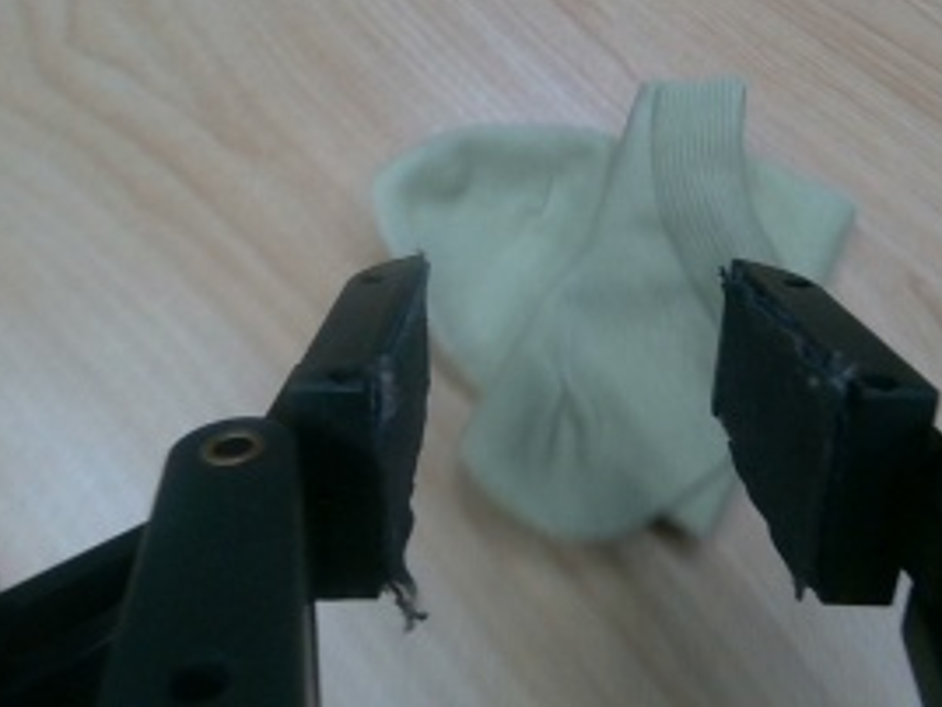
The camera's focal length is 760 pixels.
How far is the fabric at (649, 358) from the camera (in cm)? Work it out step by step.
True size ≈ 8.3 cm
Edges: (595, 133), (691, 531)
Size in the image = √((691 − 595)² + (531 − 133)²) = 409 px
Depth = focal length × true size ÷ size in the image = 760 × 8.3 ÷ 409 = 15.4 cm
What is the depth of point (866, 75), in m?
0.188
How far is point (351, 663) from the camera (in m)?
0.143
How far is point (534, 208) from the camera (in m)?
0.162
